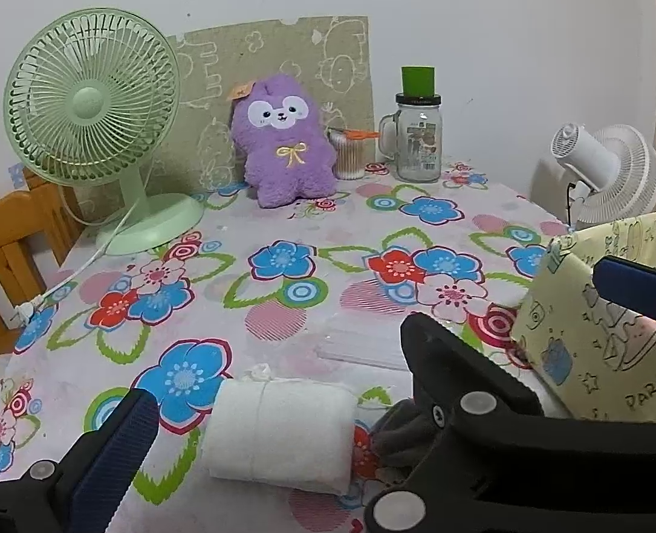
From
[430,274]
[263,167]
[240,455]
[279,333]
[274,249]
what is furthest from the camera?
[263,167]

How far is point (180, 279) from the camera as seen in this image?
387 millimetres

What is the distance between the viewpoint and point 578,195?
0.689 meters

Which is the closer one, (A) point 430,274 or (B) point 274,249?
(A) point 430,274

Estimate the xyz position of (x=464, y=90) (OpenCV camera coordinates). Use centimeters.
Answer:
(28.2, -36.2, 66.9)

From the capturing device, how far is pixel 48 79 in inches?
11.08

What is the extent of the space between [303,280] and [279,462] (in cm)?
20.5

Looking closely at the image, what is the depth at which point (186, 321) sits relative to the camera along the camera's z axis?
326 mm

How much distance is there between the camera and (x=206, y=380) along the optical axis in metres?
0.264

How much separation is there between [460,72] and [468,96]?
5.7 cm

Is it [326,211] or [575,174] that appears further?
[575,174]

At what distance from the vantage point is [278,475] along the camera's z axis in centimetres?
18.3

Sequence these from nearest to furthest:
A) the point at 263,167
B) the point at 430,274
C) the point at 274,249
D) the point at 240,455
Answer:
the point at 240,455 < the point at 430,274 < the point at 274,249 < the point at 263,167

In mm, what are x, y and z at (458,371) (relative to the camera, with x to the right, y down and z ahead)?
(31, 24, 81)

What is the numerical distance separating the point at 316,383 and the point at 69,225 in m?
0.558

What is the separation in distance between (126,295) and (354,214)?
0.988ft

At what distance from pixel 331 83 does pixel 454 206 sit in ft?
1.018

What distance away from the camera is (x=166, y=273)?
0.400m

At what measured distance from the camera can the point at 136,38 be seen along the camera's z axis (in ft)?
1.031

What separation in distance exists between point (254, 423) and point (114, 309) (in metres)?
0.239

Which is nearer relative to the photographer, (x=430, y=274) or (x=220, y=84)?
(x=430, y=274)

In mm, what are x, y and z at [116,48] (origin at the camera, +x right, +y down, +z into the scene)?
(-224, -242, 304)

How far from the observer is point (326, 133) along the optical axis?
2.085 ft
